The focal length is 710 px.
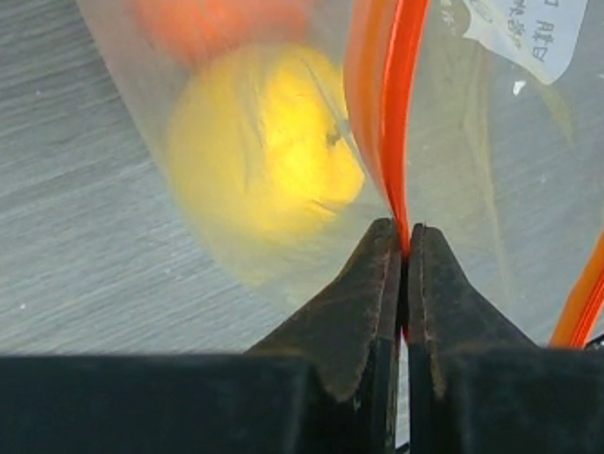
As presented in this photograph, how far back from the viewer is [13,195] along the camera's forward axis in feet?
1.167

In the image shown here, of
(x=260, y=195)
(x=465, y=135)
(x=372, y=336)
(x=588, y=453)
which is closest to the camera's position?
(x=588, y=453)

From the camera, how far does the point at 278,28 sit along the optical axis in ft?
1.181

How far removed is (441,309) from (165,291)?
308 mm

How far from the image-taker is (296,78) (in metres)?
0.368

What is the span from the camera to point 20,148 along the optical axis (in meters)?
0.350

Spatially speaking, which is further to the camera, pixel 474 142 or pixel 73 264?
pixel 474 142

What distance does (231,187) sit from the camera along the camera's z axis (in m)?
0.379

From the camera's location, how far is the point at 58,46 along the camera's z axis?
1.118 ft

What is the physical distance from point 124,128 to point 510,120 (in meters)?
0.220

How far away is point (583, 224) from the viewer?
456mm

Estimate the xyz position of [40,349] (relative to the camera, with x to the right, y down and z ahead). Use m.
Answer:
(-0.127, 0.059, 0.380)

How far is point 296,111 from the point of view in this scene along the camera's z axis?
1.224ft

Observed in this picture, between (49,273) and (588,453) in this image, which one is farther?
(49,273)

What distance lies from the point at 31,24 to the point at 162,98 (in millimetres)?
66

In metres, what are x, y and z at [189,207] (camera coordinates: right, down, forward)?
(-0.057, -0.010, 0.380)

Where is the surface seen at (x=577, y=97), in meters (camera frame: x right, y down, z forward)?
(0.174, -0.081, 0.427)

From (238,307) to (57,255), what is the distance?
3.77 inches

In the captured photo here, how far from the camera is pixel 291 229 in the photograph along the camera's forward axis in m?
0.393

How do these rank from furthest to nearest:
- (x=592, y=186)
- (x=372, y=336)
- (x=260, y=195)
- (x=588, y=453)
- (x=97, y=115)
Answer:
(x=592, y=186)
(x=260, y=195)
(x=97, y=115)
(x=372, y=336)
(x=588, y=453)

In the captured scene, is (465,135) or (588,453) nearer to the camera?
(588,453)

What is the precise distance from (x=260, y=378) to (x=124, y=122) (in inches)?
13.32

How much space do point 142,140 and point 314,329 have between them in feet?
0.950
